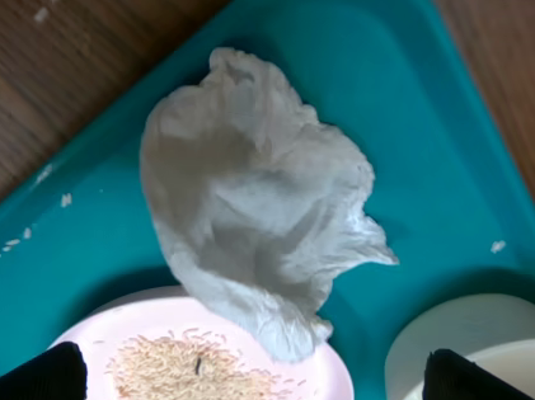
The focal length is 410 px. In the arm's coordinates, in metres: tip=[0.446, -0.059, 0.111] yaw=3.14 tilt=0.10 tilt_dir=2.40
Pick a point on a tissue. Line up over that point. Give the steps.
Tissue: at (257, 174)
Spot straight below the gripper: (239, 185)
Offset right in the picture: about 0.007 m
Offset up in the picture: about 0.004 m
Picture right, in the arm's axes = (cos(yaw), sin(yaw)) = (cos(3.14), sin(3.14)) = (-1.000, 0.002)
Picture up, in the arm's axes = (-sin(yaw), cos(yaw)) = (-0.002, -1.000)
Move = offset right * picture right + offset up * picture up = 0.007 * (-1.000, 0.002) + 0.004 * (-0.002, -1.000) = (-0.007, -0.004) m
Target = tip + move = (0.446, -0.059) + (-0.007, -0.004) = (0.439, -0.063) m
Length of the move = sqrt((-0.007)^2 + (-0.004)^2) = 0.008 m
Lined up before moving (within 0.02 m)? 0.008 < 0.02, so yes
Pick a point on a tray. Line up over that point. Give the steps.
Tray: at (358, 45)
Spot straight below the gripper: (239, 185)
Offset right in the picture: about 0.047 m
Offset up in the picture: about 0.056 m
Picture right, in the arm's axes = (cos(yaw), sin(yaw)) = (cos(3.14), sin(3.14)) = (-1.000, 0.002)
Picture up, in the arm's axes = (-sin(yaw), cos(yaw)) = (-0.002, -1.000)
Move = offset right * picture right + offset up * picture up = 0.047 * (-1.000, 0.002) + 0.056 * (-0.002, -1.000) = (-0.047, -0.056) m
Target = tip + move = (0.446, -0.059) + (-0.047, -0.056) = (0.399, -0.115) m
Length of the move = sqrt((-0.047)^2 + (-0.056)^2) = 0.073 m
Lined up before moving (within 0.02 m)? 0.073 >= 0.02, so no
